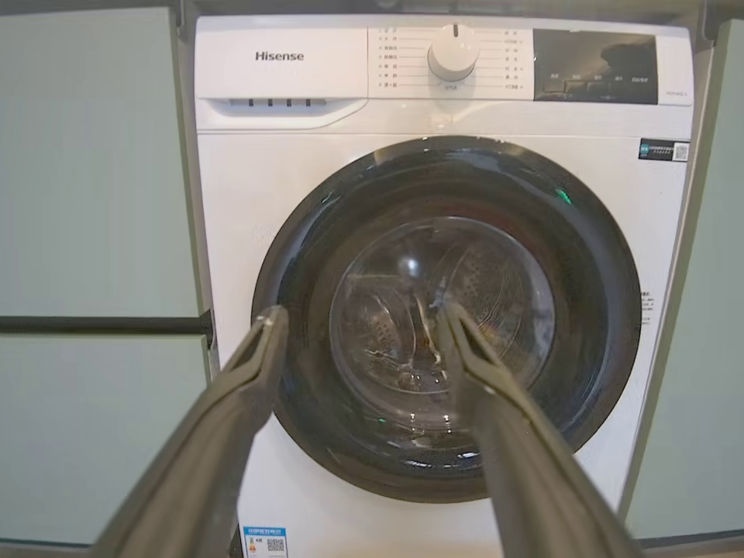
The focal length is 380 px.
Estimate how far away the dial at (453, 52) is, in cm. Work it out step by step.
Real size ≈ 5.4 cm
Endpoints: (431, 45), (477, 60)
Apparent size = √((477 − 431)² + (60 − 45)²) = 48 px
Distance = focal length × real size / apparent size = 380 × 5.4 / 48 = 42.8 cm
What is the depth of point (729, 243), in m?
0.504
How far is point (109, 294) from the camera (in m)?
0.487
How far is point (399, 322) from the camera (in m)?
0.516
